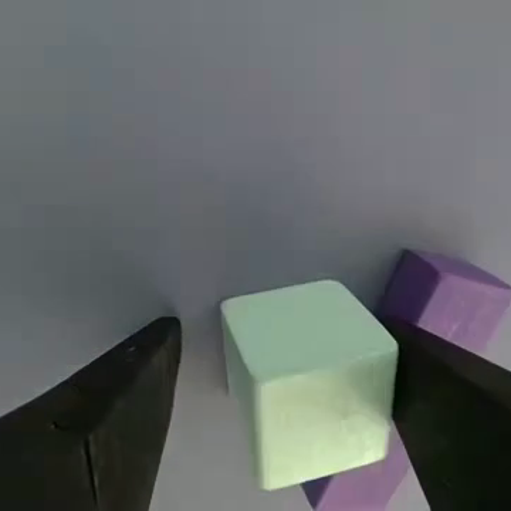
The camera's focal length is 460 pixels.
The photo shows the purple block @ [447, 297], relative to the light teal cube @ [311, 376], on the right.
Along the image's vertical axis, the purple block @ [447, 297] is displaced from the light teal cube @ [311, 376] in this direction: up.
